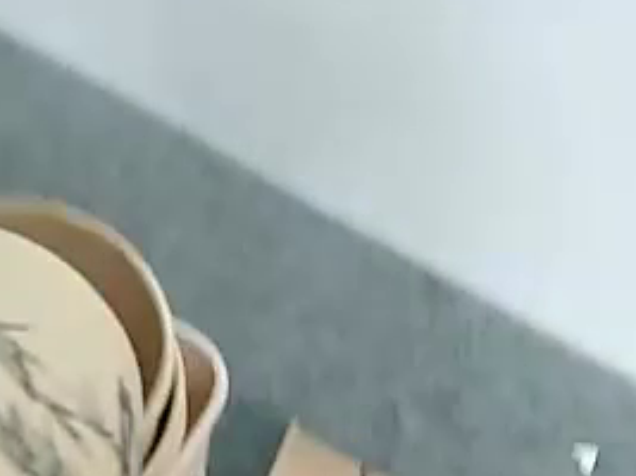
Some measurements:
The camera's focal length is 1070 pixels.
Prompt: What's the camera depth reading for point (434, 367)?
Response: 51.3 centimetres

Prompt: What is the distance between point (544, 291) and point (122, 146), measured point to point?
Response: 24.5 centimetres

Prompt: I want to know how far point (563, 324) is from point (413, 434).
Response: 9.2 centimetres

Prompt: Which is nearer to us in this shot, point (544, 291) or point (72, 113)?
Response: point (544, 291)

Prompt: What's the range from the camera to point (65, 148)?
Response: 59.9 centimetres

Prompt: What distance separates point (413, 434) from the camera?
Response: 48.0 centimetres

